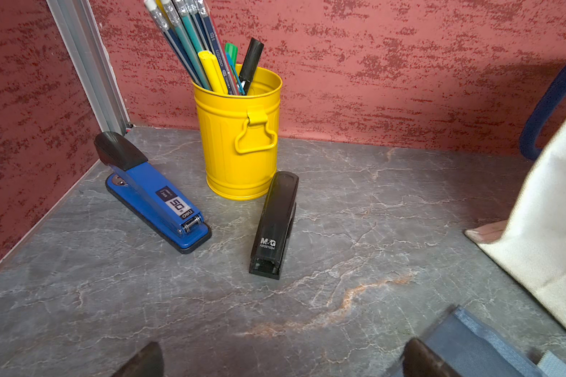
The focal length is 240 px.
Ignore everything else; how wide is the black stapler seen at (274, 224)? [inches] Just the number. 1.2
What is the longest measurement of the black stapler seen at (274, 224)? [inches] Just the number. 4.0
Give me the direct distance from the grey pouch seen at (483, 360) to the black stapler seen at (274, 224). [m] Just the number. 0.196
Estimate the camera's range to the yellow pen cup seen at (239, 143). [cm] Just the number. 24.5
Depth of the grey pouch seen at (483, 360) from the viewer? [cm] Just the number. 19.2
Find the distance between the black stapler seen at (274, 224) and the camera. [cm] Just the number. 21.9
